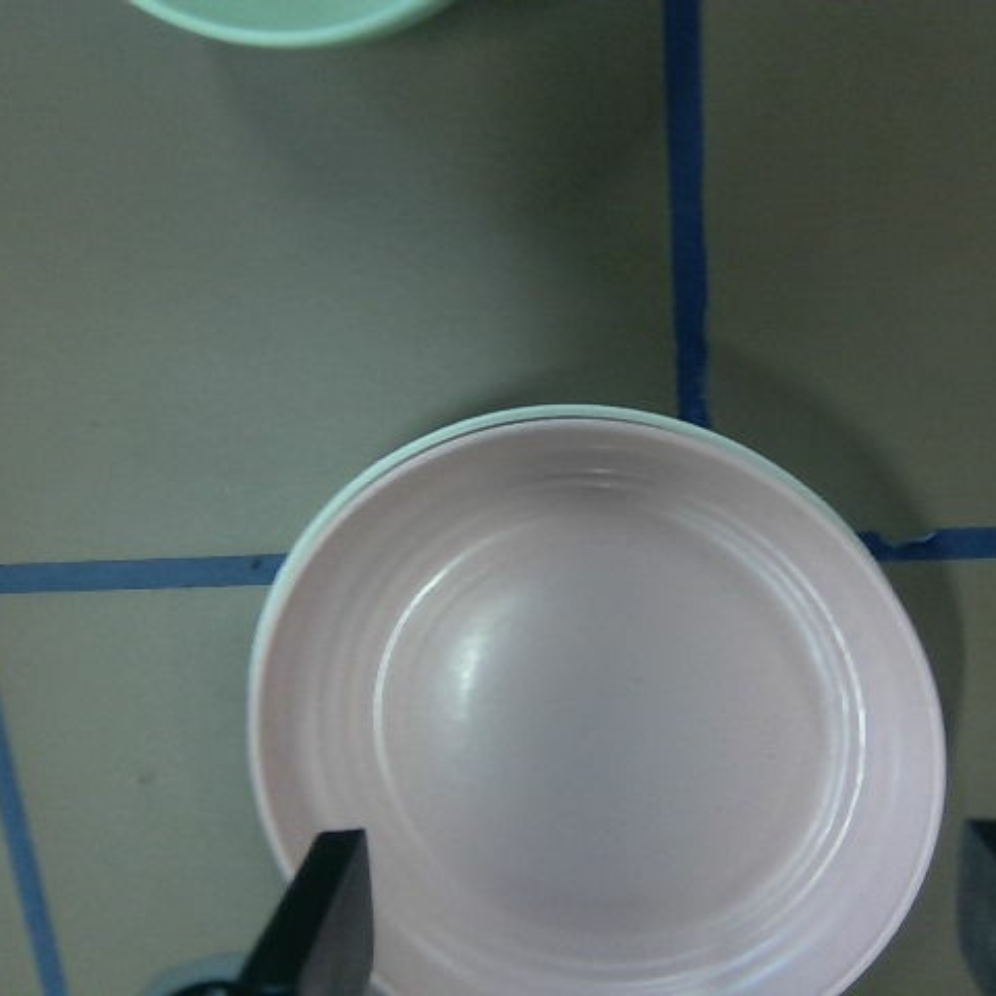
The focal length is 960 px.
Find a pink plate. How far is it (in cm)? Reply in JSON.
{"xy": [606, 683], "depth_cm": 32.6}
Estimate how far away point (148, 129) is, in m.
0.30
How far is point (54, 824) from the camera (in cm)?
35.9
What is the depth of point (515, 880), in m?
0.34
